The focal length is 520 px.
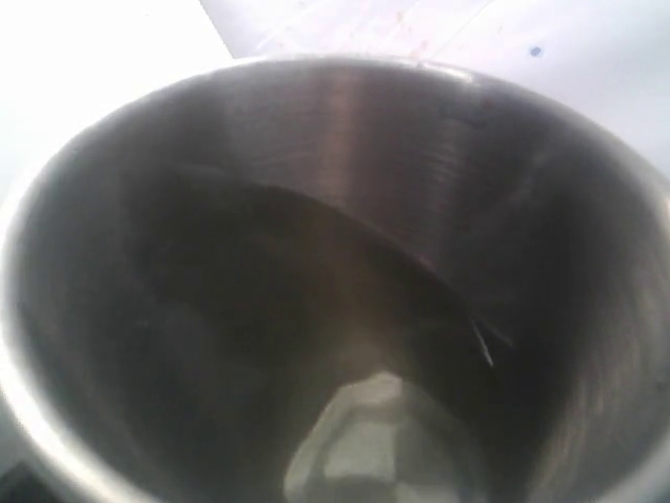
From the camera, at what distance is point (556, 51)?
1.381ft

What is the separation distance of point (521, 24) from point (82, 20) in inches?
16.22

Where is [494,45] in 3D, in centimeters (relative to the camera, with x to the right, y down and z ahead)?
(14.1, -18.2, 45.5)

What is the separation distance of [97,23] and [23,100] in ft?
0.561

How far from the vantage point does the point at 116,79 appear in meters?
0.476

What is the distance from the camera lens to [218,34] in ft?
2.262

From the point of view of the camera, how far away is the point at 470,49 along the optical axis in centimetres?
47.0

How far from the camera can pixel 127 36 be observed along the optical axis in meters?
0.537

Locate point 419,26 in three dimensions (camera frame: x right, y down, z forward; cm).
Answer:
(8.4, -22.2, 50.7)

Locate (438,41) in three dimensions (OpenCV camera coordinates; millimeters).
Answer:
(99, -201, 492)

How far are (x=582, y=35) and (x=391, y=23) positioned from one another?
7.63 inches

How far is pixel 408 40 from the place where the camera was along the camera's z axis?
1.689 feet

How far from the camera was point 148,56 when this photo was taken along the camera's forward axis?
53.7 centimetres

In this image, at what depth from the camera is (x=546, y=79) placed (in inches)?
16.78

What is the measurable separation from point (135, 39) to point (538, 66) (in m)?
0.402

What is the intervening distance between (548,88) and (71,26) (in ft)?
1.427

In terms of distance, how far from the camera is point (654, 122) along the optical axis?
37.9cm
